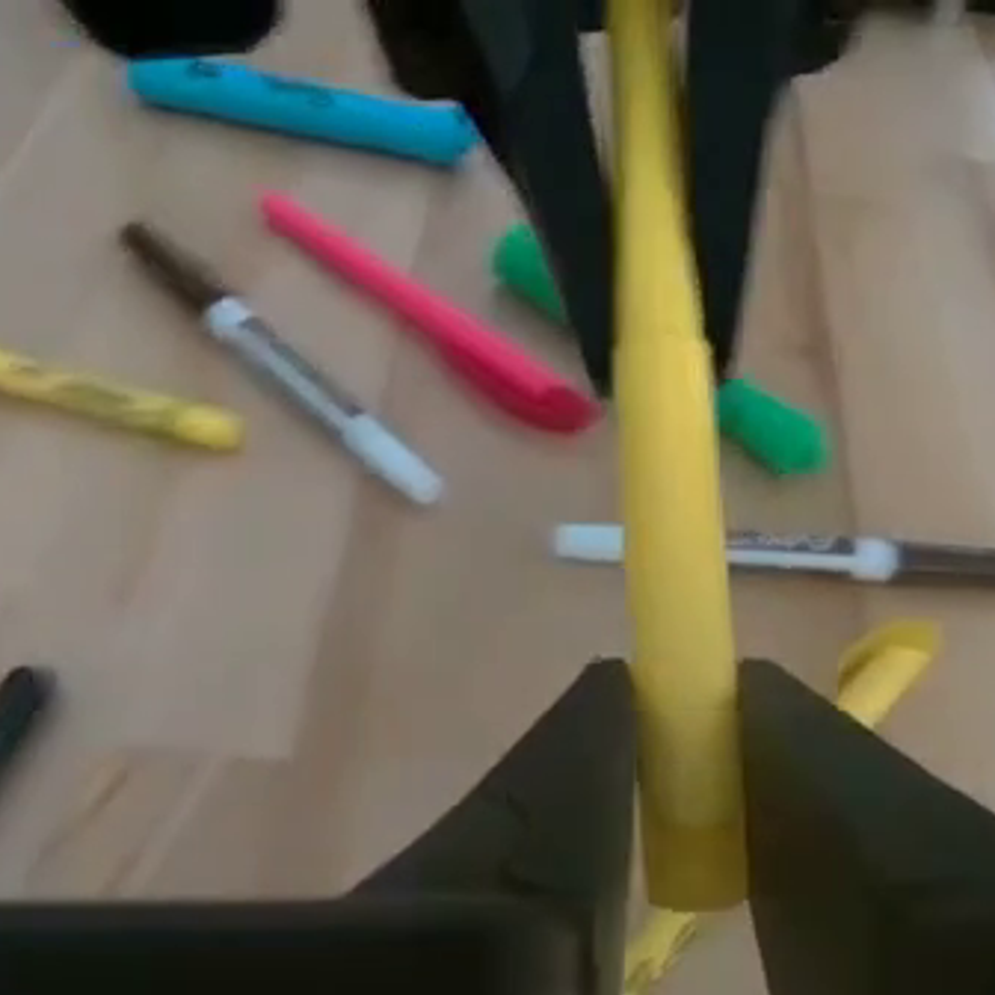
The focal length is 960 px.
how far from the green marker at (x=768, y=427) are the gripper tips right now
About 17.4cm
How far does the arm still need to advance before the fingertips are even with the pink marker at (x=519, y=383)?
About 17.4cm
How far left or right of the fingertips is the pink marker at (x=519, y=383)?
Left by 3.1cm
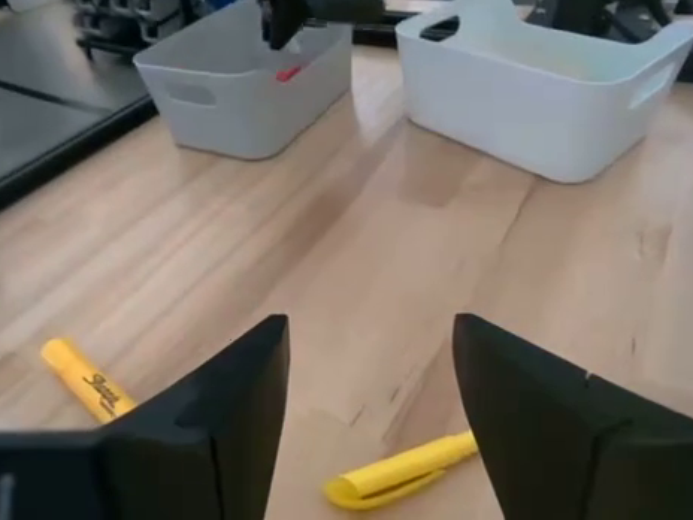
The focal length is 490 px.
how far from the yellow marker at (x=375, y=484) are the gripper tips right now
About 12.5cm
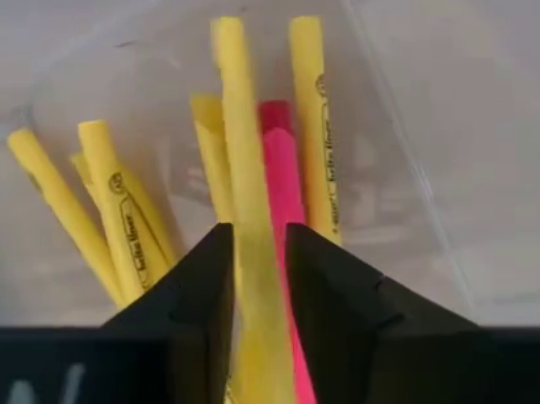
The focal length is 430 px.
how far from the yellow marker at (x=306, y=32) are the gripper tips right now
About 5.9cm
